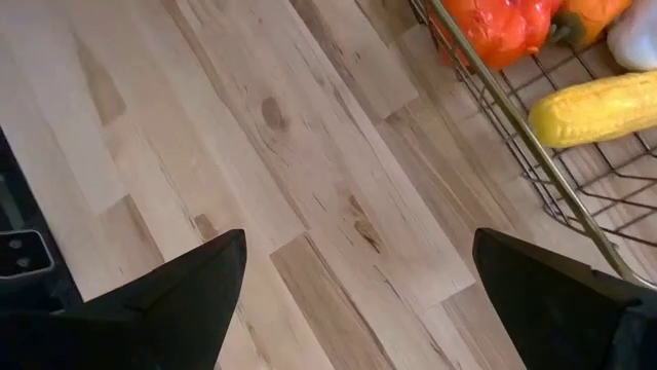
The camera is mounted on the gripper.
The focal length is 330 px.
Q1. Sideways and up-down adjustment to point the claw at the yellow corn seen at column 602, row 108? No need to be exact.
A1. Move the gripper 158 mm to the right and 29 mm up.

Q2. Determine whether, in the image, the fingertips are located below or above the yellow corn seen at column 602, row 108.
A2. In the image, the fingertips are below the yellow corn seen at column 602, row 108.

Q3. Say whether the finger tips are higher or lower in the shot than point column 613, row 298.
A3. In the shot, the finger tips appear higher than point column 613, row 298.

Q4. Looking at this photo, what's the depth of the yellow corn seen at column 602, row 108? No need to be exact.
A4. Roughly 207 mm.

